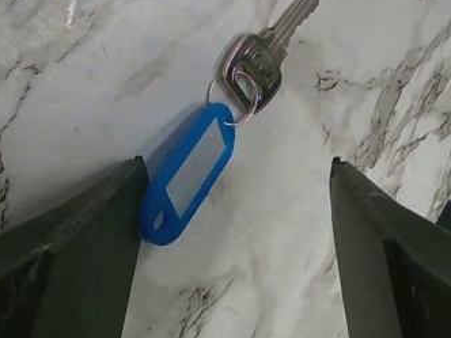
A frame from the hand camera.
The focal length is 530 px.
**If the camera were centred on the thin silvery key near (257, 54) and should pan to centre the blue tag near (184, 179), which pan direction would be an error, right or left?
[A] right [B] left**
[A]

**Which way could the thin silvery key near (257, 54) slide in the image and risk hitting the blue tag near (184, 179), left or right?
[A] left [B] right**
[A]

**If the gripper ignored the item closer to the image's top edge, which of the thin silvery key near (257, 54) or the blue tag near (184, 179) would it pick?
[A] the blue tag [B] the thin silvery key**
[A]

